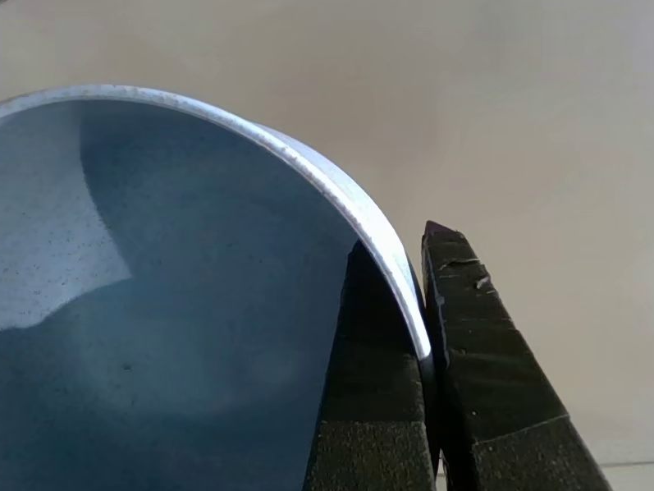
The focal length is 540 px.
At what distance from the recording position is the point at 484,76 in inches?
7.85

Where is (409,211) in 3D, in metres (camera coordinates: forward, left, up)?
(0.237, -0.037, 0.015)

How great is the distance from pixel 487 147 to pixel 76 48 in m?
0.177

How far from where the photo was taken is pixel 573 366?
0.256 metres

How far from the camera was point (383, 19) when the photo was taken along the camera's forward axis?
199mm

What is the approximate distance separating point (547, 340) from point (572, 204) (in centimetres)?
7.3

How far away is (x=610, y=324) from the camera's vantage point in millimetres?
239

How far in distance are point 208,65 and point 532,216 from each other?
0.148 metres

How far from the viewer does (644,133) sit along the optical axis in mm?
195

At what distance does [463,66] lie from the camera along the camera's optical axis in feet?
0.656

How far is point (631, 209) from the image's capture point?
0.211m

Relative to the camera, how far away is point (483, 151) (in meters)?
0.214

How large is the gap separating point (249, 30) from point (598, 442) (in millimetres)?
270

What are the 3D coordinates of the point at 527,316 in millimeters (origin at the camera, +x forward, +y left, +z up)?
(249, -96, -34)

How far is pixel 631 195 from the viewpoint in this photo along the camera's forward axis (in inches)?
8.18

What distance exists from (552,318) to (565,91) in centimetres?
10.7

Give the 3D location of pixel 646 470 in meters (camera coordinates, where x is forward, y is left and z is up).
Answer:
(0.284, -0.182, -0.129)

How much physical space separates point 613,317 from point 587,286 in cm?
2.1

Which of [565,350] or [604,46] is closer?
[604,46]
